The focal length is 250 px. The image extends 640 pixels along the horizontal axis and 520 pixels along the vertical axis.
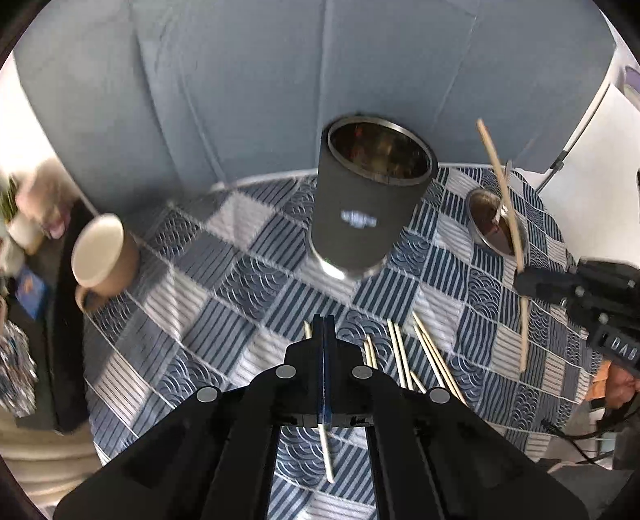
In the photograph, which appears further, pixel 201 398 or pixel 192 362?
pixel 192 362

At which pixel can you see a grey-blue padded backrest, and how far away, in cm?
(281,85), 23.8 cm

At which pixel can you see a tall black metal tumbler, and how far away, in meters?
(365,211), 0.216 meters

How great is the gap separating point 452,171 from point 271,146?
0.35 metres

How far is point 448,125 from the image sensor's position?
0.34 metres

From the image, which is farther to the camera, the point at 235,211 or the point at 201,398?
the point at 235,211

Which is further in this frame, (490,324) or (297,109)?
(490,324)

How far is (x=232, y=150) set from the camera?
308 millimetres

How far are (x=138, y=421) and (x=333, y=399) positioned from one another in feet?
1.05

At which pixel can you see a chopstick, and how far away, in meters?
(327, 451), 0.223 meters

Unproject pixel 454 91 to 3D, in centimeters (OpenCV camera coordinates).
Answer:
(20.6, -25.7, 27.6)

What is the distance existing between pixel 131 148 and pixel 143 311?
0.22 m

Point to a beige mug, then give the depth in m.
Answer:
[105,254], 0.244 m

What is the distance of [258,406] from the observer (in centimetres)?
6.4

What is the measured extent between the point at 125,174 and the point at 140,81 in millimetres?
154

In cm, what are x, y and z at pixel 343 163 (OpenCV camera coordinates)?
(1.9, -7.7, 18.9)

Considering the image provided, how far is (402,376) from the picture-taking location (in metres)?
0.27

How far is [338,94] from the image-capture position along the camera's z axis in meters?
0.27

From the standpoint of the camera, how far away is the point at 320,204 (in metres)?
0.25

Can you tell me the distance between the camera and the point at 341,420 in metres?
0.07

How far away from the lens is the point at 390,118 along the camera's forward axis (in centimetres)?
32.0
